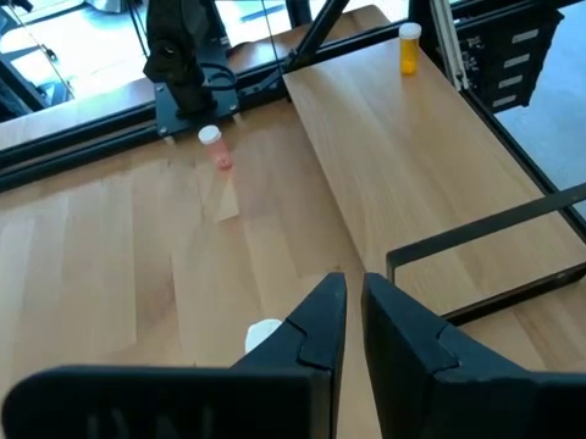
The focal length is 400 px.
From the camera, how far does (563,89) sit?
1.57 meters

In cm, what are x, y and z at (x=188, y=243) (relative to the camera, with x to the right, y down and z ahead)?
(-13.0, 3.0, 50.3)

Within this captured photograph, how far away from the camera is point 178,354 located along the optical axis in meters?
0.42

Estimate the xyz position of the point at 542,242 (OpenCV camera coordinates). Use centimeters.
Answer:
(23.6, 2.1, 35.7)

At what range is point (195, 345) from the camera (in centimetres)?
42.3

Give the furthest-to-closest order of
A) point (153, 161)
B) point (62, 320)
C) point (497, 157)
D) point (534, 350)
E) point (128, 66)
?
point (128, 66) > point (153, 161) > point (62, 320) > point (497, 157) > point (534, 350)

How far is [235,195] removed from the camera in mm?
530

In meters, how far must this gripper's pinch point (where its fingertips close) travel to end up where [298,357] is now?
0.05

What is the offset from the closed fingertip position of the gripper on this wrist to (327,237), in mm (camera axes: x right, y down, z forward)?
(24, 1, 356)

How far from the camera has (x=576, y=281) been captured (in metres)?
0.37

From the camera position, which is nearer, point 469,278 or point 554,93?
point 469,278

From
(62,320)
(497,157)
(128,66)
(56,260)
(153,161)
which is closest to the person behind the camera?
(497,157)

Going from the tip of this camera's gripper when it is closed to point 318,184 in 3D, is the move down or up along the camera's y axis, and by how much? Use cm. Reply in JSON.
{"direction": "up", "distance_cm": 6.5}

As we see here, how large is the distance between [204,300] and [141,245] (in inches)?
5.03

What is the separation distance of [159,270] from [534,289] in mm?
415

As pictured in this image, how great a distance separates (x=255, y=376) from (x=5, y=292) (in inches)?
24.01

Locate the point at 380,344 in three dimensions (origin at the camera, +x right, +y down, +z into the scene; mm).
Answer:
(19, 27, 82)

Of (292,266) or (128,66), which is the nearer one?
(292,266)

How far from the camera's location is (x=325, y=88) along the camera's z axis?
21.83 inches

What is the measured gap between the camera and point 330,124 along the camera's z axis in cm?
51.1

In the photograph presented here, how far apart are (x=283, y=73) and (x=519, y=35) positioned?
0.39m

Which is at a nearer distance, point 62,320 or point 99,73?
point 62,320

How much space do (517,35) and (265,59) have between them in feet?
1.36

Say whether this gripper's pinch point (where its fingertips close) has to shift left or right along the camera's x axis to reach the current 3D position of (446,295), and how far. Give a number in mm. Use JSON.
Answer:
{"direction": "right", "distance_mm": 123}

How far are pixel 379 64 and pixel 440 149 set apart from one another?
7.44 inches

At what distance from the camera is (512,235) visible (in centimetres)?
36.9

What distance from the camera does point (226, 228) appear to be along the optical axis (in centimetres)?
50.3
